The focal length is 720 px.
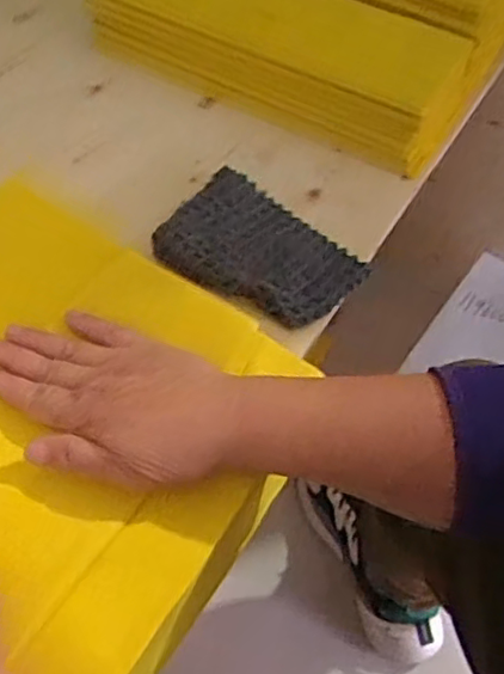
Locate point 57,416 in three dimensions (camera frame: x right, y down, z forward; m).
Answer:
(-0.108, 0.044, 0.397)

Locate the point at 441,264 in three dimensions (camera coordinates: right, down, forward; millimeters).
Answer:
(283, -110, 1099)

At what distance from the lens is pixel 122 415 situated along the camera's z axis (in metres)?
0.377

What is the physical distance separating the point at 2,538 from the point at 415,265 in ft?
2.767

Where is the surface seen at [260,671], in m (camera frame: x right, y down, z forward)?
(0.009, 0.368, 0.819)

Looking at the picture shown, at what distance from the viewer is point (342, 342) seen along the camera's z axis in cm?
116.6

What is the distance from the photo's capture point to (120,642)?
0.363 meters

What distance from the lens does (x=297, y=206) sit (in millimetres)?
646

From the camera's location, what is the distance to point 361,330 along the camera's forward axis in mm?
1154

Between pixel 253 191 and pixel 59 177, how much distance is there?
0.591 feet

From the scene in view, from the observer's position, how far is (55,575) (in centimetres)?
37.6

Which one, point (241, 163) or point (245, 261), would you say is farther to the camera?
point (241, 163)

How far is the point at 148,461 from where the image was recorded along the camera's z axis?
0.372 m

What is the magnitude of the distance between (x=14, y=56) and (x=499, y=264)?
674 millimetres

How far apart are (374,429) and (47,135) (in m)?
0.468

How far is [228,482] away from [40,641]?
0.123 m

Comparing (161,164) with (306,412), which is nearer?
(306,412)

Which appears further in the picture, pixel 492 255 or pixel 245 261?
pixel 492 255

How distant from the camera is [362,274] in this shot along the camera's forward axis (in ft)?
1.983

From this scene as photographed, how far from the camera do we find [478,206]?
983 mm

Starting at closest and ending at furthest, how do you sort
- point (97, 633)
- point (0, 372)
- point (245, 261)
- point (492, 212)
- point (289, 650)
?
point (97, 633)
point (0, 372)
point (245, 261)
point (289, 650)
point (492, 212)

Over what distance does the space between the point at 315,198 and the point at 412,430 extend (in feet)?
1.108

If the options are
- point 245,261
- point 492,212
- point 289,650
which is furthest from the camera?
point 492,212
